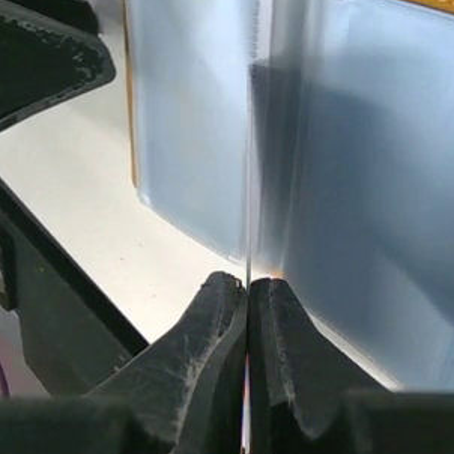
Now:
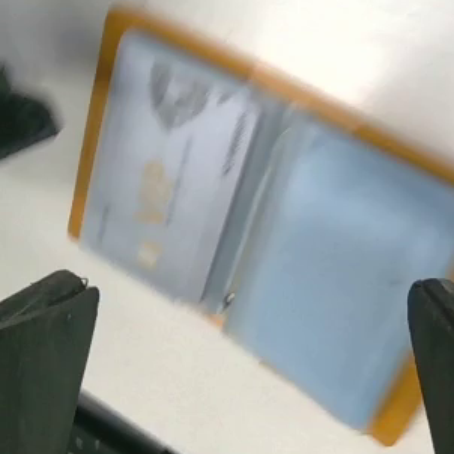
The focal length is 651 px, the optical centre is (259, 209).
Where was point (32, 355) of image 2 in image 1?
on the gripper
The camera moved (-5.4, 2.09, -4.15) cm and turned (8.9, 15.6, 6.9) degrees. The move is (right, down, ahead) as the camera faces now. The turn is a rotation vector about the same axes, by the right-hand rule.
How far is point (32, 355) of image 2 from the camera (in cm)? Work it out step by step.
In image 1: it moves with the camera, so can't triangulate
Depth by eye ≈ 10.9 cm
